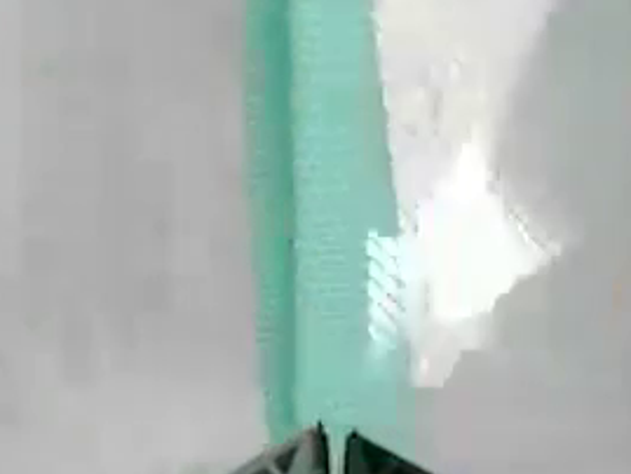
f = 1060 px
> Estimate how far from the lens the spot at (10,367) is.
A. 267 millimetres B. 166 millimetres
A
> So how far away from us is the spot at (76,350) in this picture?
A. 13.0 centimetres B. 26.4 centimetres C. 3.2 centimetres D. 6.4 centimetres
B
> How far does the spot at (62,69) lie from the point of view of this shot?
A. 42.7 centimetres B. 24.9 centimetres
B
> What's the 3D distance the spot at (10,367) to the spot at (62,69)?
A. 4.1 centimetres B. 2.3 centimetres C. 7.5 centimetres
C
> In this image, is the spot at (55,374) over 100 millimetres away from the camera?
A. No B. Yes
B
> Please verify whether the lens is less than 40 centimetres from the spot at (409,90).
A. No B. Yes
B
